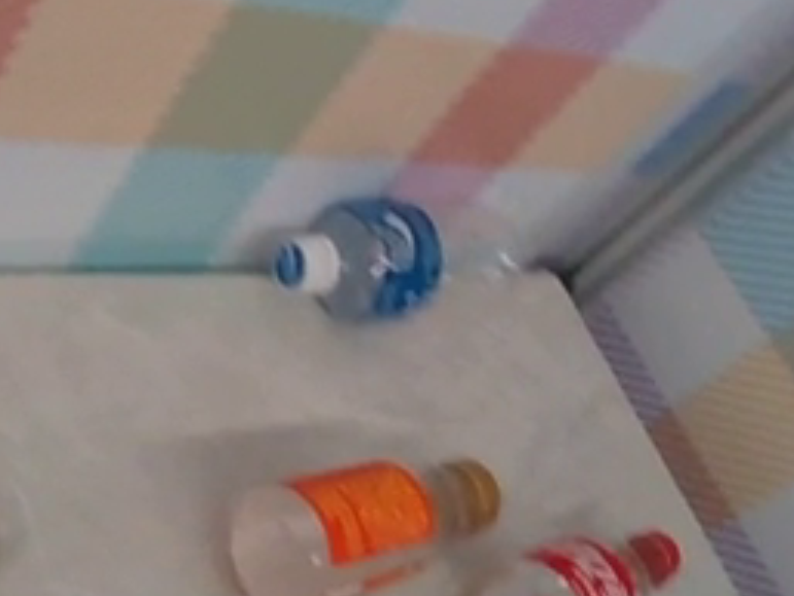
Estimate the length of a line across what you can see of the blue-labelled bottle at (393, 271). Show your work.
Actual size ~ 6.6 cm
Edges: (393, 199), (393, 316)
Apparent size = 316 - 199 = 117 px
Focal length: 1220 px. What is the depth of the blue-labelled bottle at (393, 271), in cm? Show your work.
Distance from the camera = focal length * actual size / apparent size = 1220 * 6.6 / 117 = 68.8 cm
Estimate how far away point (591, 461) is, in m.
0.753
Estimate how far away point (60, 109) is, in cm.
51.3
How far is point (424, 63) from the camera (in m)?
0.597
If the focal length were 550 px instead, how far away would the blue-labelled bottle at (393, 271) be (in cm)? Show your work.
Distance from the camera = focal length * actual size / apparent size = 550 * 6.6 / 117 = 31.0 cm
